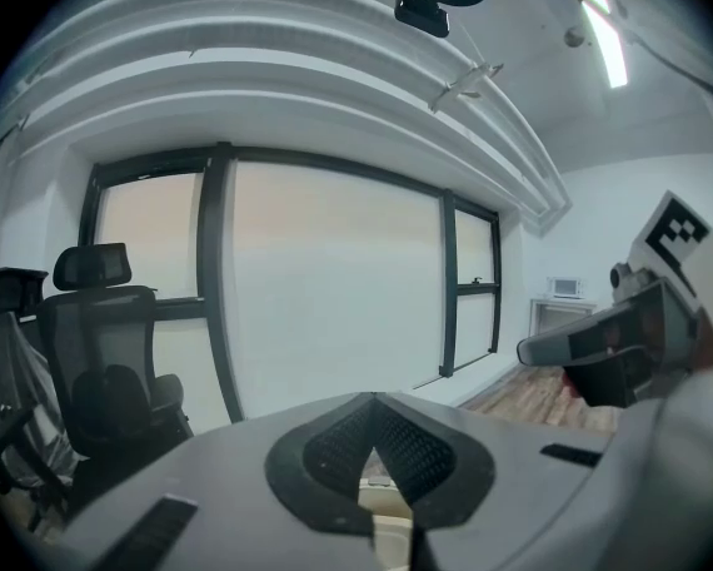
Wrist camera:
### camera to the spot at pixel (x=385, y=160) distance pls
Round it.
113 centimeters

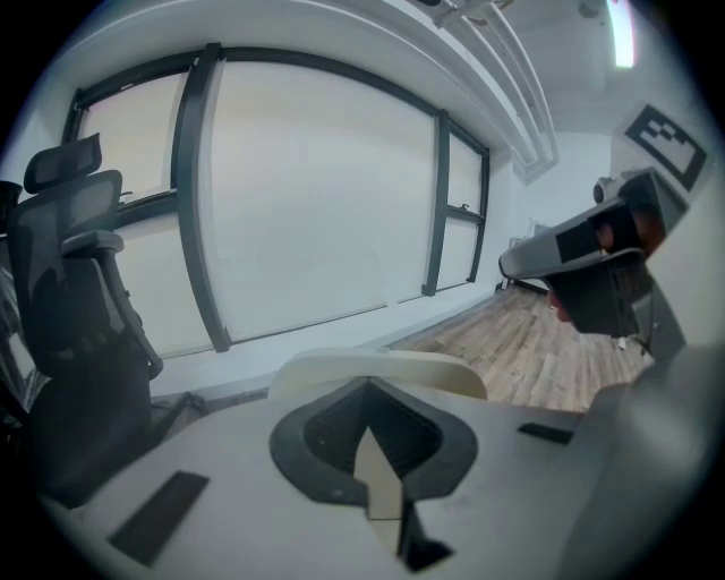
### camera to the spot at pixel (x=482, y=284) distance pls
Round it.
189 centimeters

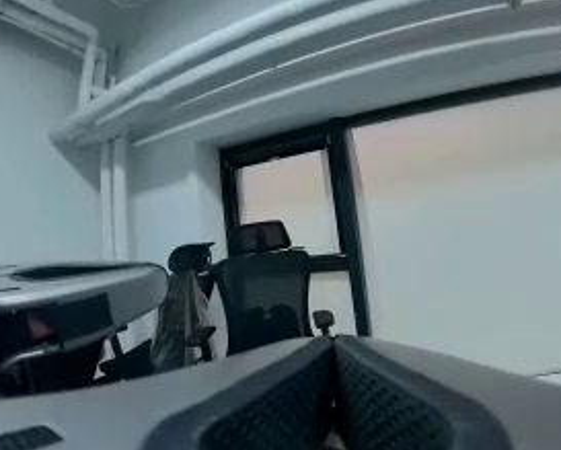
### camera to the spot at pixel (x=543, y=375) distance pls
Round it.
131 centimeters

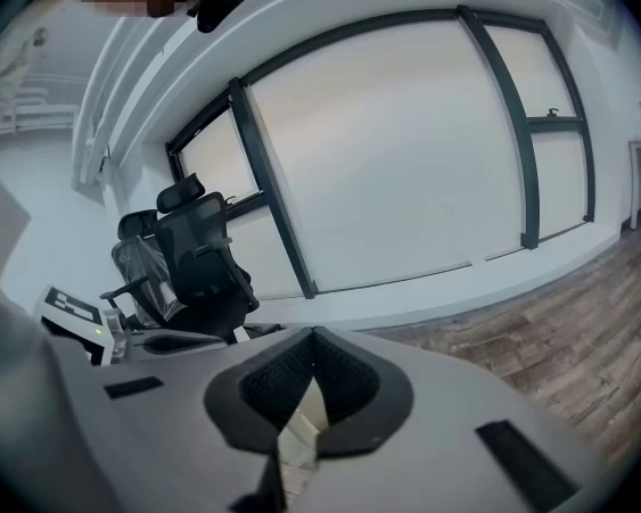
### camera to the spot at pixel (x=317, y=301) distance pls
Round it.
121 centimeters

